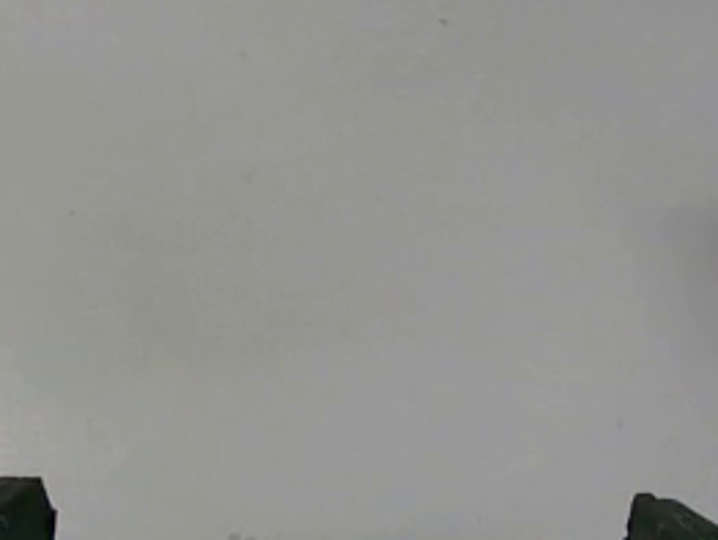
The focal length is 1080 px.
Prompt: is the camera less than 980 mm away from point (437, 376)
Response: Yes.

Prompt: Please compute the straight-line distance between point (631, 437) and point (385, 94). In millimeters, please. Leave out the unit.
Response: 169

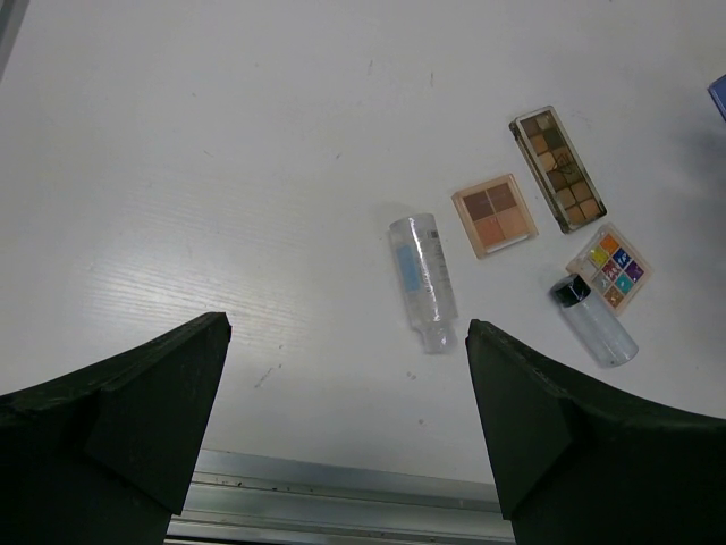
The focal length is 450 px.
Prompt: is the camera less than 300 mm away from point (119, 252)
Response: No.

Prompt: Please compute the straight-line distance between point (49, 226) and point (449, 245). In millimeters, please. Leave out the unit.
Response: 343

